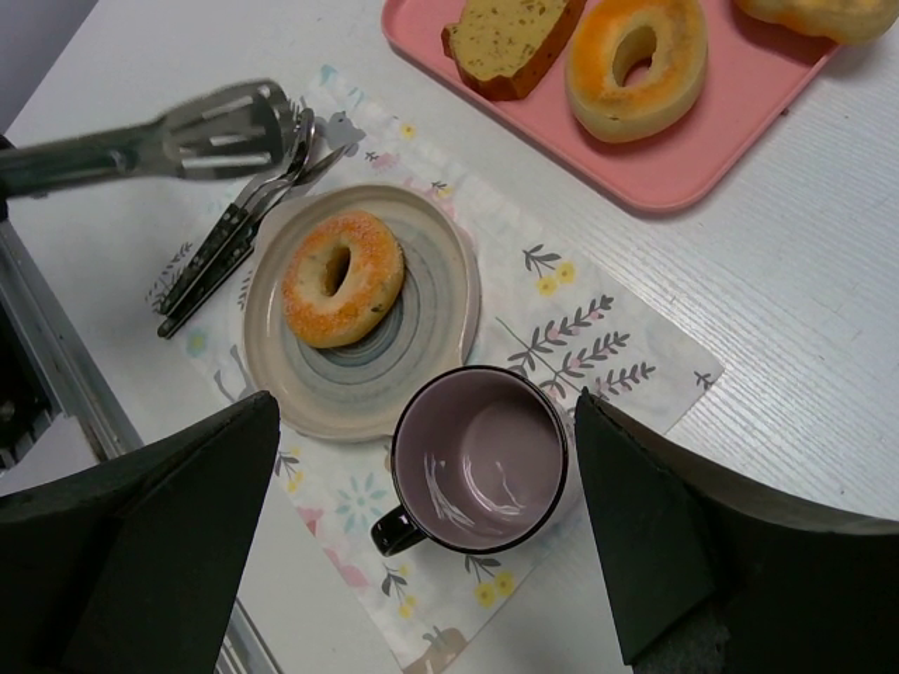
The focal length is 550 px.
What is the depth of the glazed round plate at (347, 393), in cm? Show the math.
Real span ≈ 18.5 cm
Edge pixels: (339, 439), (384, 186)
Span in pixels = √((384 − 339)² + (439 − 186)²) = 257 px
Depth = focal length × real span ÷ span in pixels = 550 × 18.5 ÷ 257 = 39.6 cm
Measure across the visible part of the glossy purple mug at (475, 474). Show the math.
Real span ≈ 8.7 cm
Edge pixels: (474, 367), (476, 553)
Span in pixels = √((476 − 474)² + (553 − 367)²) = 186 px
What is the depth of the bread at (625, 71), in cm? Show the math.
Real span ≈ 7.9 cm
Edge pixels: (566, 71), (705, 71)
Span in pixels = 705 − 566 = 139 px
Depth = focal length × real span ÷ span in pixels = 550 × 7.9 ÷ 139 = 31.3 cm
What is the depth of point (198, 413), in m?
0.448
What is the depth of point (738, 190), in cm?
32.2
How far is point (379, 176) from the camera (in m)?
0.423
